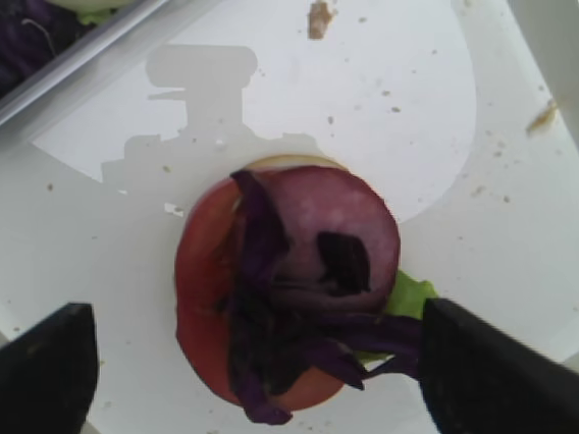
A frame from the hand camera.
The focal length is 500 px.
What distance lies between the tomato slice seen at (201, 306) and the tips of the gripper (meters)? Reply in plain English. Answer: Straight-line range from the fingertips to the tomato slice seen at (201, 306): 0.060 meters.
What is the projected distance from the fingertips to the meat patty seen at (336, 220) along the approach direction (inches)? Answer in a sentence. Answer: Ignoring sideways offset, the meat patty seen at (336, 220) is ahead of the fingertips along the approach axis by 1.8 inches.
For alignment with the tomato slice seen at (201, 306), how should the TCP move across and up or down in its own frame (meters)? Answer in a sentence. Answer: To center the tomato slice seen at (201, 306) on the tool axis, the gripper moves 0.020 meters left and 0.023 meters down.
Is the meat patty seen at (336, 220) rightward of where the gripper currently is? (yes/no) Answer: Yes
